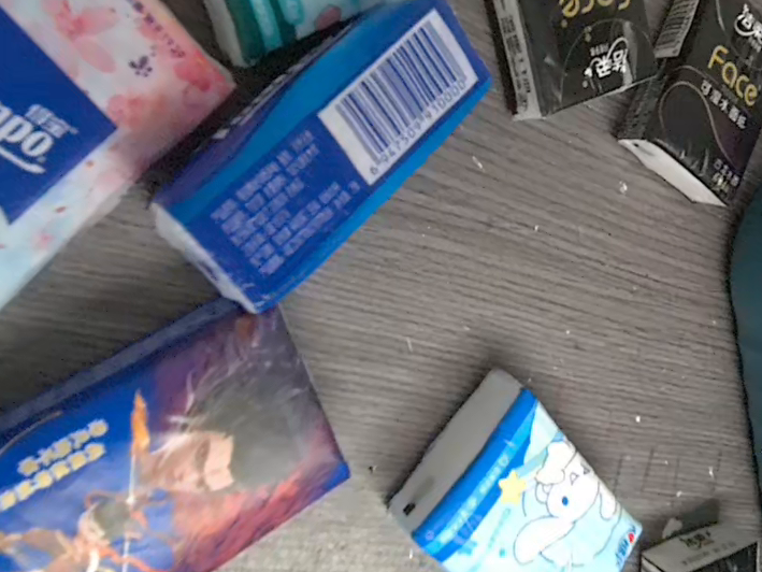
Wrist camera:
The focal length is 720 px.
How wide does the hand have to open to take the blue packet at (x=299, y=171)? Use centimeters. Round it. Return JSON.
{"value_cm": 3}
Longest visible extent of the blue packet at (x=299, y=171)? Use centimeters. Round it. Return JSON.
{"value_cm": 7}
